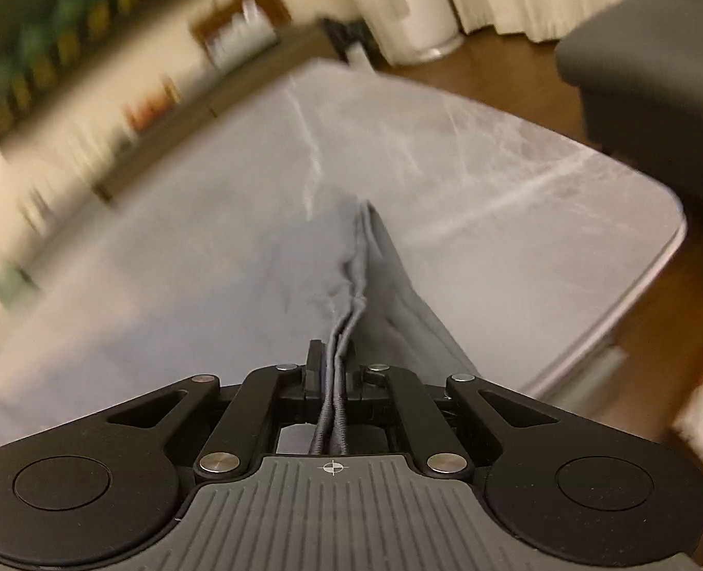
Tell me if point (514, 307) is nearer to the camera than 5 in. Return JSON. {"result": false}
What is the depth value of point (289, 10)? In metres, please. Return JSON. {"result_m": 1.566}
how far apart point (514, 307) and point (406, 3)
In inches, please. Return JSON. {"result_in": 69.8}
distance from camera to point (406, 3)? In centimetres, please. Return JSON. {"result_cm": 139.4}
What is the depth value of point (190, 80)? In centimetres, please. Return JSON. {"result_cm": 145.0}
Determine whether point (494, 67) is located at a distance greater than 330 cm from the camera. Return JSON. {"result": false}
